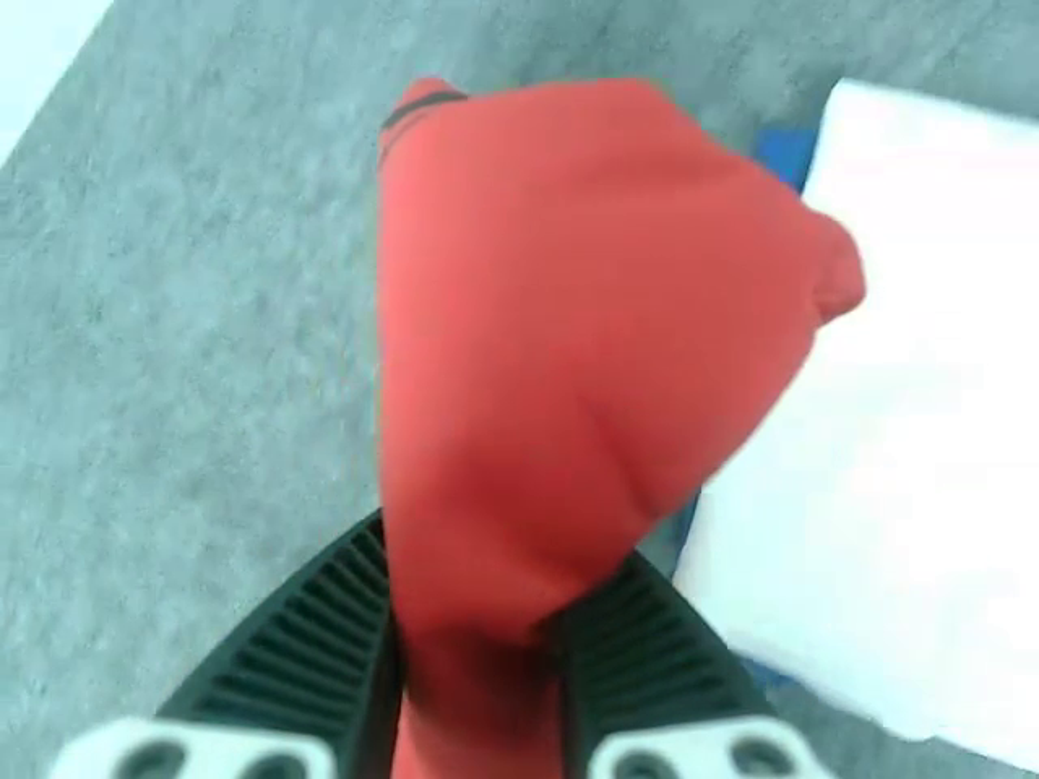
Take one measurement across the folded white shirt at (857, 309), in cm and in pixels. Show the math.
True size ≈ 18.9 cm
Opposite edges: (857, 85), (857, 711)
Size in pixels = 711 - 85 = 626 px
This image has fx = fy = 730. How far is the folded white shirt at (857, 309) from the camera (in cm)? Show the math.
Distance = focal length × true size / size in pixels = 730 × 18.9 / 626 = 22.0 cm
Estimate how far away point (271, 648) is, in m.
0.09
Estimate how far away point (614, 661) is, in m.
0.09
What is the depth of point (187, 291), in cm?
31.1
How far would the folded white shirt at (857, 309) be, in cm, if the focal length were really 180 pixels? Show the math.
Distance = focal length × true size / size in pixels = 180 × 18.9 / 626 = 5.4 cm
